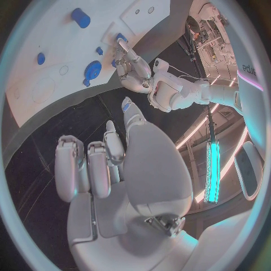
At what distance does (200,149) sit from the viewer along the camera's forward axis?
2.26m

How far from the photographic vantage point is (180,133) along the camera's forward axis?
1.18m

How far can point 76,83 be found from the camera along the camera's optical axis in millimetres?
184

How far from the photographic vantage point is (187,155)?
2406mm

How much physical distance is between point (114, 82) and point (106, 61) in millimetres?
235

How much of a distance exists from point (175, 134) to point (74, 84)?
134.0 centimetres

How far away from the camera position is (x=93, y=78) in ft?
0.69

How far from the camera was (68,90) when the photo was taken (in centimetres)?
17.3

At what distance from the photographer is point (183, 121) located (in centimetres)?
109.4

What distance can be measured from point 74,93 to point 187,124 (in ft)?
4.83

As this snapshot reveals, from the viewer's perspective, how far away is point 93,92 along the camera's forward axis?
1.098 feet

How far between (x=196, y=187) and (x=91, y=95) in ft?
8.66

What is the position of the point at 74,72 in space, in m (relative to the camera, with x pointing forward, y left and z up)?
(0.142, 0.160, 0.138)

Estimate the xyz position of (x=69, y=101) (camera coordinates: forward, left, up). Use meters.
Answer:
(0.217, 0.242, 0.103)
